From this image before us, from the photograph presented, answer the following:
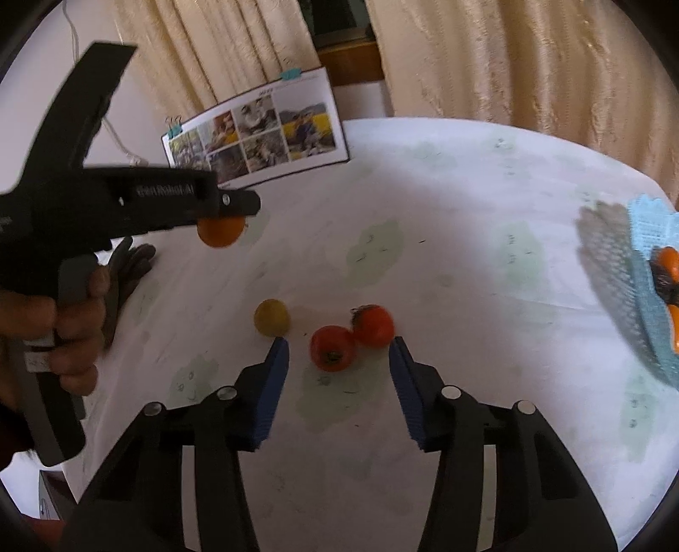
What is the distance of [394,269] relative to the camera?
194mm

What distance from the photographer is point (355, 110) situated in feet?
2.032

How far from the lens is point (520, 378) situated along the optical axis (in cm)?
11.7

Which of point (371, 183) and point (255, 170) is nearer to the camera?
point (371, 183)

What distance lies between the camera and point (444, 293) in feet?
0.554

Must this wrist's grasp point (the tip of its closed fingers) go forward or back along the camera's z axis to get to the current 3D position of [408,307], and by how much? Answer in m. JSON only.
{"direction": "forward", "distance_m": 0.041}

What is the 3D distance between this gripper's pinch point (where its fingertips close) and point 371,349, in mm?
37

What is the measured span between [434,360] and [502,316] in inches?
2.21

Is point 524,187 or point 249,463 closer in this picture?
point 249,463

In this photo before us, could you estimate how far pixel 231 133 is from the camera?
1.045 ft

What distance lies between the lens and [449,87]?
1.386 feet

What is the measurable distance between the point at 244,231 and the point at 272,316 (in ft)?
0.495

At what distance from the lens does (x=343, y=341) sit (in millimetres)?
144

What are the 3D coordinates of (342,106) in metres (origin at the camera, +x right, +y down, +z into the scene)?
(0.017, -0.485, 0.621)

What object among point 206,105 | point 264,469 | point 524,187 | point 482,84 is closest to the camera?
point 264,469

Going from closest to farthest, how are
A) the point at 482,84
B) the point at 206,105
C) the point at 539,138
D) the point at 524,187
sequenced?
the point at 524,187
the point at 539,138
the point at 482,84
the point at 206,105

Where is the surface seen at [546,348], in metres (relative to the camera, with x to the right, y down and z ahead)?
(0.133, 0.044, 0.121)

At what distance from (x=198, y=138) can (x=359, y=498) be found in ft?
1.508

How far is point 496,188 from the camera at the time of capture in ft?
0.737

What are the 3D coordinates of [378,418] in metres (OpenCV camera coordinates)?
(0.024, 0.078, 0.130)

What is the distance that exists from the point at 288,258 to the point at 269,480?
7.08 inches

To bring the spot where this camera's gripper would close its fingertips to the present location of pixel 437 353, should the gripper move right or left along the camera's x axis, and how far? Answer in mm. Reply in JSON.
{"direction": "right", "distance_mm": 60}

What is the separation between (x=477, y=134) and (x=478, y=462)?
392mm

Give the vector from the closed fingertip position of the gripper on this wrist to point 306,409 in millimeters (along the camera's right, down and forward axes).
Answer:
(-19, 43, 14)

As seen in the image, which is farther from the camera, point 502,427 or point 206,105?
point 206,105

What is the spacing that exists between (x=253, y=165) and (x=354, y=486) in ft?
1.271

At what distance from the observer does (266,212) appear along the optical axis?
29.6cm
